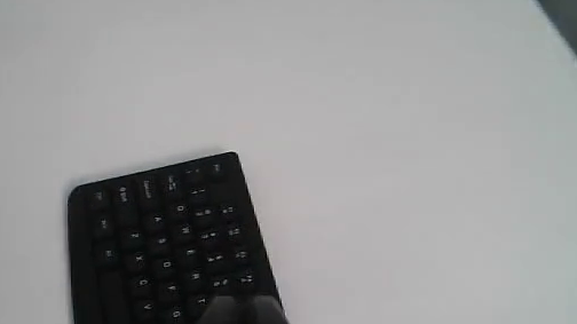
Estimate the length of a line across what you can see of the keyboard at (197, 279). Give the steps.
True span ≈ 14.3 cm
Opposite edges: (73, 308), (268, 264)
Apparent span = √((268 - 73)² + (308 - 264)²) = 200 px
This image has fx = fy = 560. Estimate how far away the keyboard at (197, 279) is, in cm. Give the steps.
Depth = focal length × true span / apparent span = 560 × 14.3 / 200 = 40.0 cm
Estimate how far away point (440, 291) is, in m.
0.411
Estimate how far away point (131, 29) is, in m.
0.527
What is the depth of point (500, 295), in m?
0.409
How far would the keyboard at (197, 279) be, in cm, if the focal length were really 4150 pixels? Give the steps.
Depth = focal length × true span / apparent span = 4150 × 14.3 / 200 = 296.7 cm
